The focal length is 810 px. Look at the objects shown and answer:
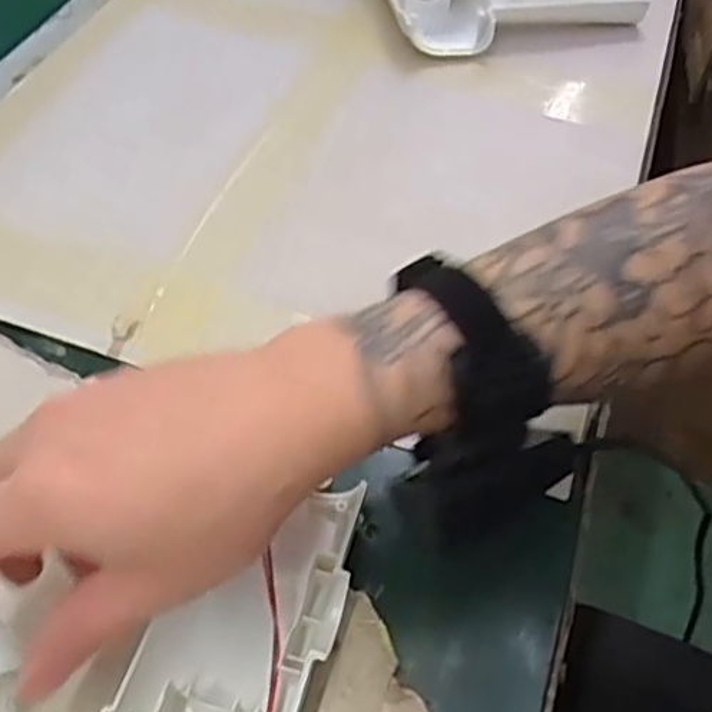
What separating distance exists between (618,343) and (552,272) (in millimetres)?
34

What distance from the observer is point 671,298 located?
27.8cm

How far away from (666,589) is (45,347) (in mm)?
982

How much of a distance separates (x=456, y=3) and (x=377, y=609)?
0.448m

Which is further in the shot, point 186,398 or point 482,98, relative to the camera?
point 482,98

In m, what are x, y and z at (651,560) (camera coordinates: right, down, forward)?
(0.410, 0.280, 1.143)

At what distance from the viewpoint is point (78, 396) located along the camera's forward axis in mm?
274

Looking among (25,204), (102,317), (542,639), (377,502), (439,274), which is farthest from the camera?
(25,204)

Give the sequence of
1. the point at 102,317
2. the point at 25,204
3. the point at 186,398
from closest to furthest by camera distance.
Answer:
the point at 186,398 < the point at 102,317 < the point at 25,204

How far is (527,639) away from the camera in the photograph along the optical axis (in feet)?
1.077

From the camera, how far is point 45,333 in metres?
0.429

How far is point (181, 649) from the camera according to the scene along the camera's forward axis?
1.069ft

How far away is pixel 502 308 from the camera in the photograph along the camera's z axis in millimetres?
273

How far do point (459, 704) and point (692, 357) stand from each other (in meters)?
0.156

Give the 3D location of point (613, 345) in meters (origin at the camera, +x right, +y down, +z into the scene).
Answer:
(0.090, -0.004, 0.280)

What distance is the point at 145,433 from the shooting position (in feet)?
0.839

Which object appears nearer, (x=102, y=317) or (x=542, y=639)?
(x=542, y=639)

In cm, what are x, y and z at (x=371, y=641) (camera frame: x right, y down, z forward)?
(0.7, 10.9, 33.1)

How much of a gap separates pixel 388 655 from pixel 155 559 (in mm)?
114

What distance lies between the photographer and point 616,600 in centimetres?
115.1

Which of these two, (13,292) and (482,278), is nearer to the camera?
(482,278)

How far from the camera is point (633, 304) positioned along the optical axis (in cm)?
27.5

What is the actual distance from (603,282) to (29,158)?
0.415 metres
